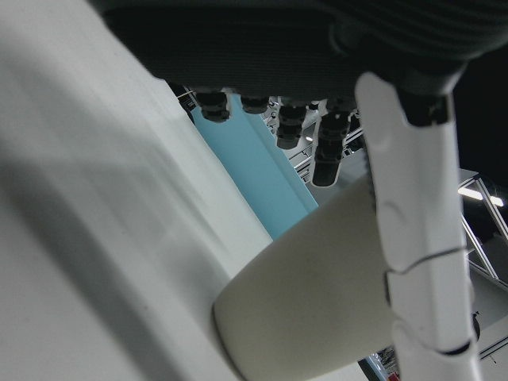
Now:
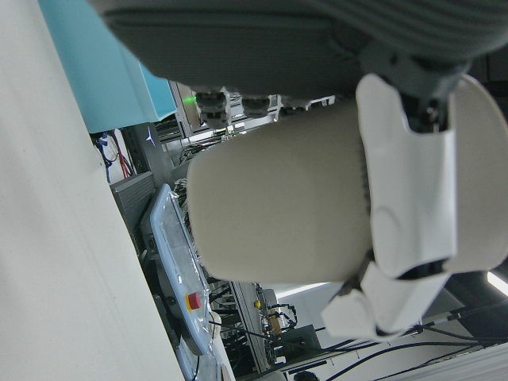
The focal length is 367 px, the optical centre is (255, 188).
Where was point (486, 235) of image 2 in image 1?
out of view
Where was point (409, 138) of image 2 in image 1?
moved
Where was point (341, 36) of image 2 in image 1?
on the gripper
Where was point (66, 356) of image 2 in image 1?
out of view
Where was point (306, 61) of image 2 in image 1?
on the gripper
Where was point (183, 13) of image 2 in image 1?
on the gripper
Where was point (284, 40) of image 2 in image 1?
on the gripper
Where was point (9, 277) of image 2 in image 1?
out of view
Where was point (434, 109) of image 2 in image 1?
on the gripper
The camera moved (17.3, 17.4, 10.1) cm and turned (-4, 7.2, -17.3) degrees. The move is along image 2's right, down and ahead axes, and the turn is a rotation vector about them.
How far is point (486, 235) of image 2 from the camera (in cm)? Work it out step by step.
Same point in image 1: out of view, so can't triangulate
Estimated depth: about 9.8 cm
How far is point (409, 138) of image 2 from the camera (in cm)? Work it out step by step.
Same point in image 1: it moved, so can't triangulate
Estimated depth: about 7.3 cm
